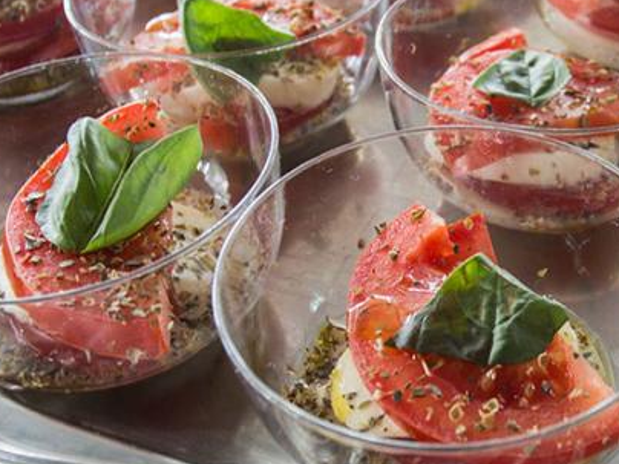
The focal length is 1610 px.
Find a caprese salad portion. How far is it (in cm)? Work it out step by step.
Position in the image: (463, 366)
Endpoints: (350, 287), (595, 458)
Span in the image = sqrt((595 - 350)**2 + (458 - 287)**2) = 299 px
Physical span ~ 5.9 cm
Distance from the camera = focal length * physical span / span in the image = 1610 * 5.9 / 299 = 31.8 cm
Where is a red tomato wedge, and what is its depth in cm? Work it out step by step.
Position in the image: (457, 380)
Endpoints: (359, 261), (589, 457)
Span in the image = sqrt((589 - 359)**2 + (457 - 261)**2) = 302 px
Physical span ~ 6.0 cm
Distance from the camera = focal length * physical span / span in the image = 1610 * 6.0 / 302 = 32.0 cm
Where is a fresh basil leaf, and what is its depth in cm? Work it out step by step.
Position in the image: (483, 317)
Endpoints: (402, 323), (567, 313)
Span in the image = sqrt((567 - 402)**2 + (323 - 313)**2) = 165 px
Physical span ~ 3.3 cm
Distance from the camera = focal length * physical span / span in the image = 1610 * 3.3 / 165 = 32.2 cm
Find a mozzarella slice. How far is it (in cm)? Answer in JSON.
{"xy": [616, 46], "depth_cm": 45.1}
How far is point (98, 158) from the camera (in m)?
0.362
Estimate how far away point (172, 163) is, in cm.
36.6
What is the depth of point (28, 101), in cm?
44.1
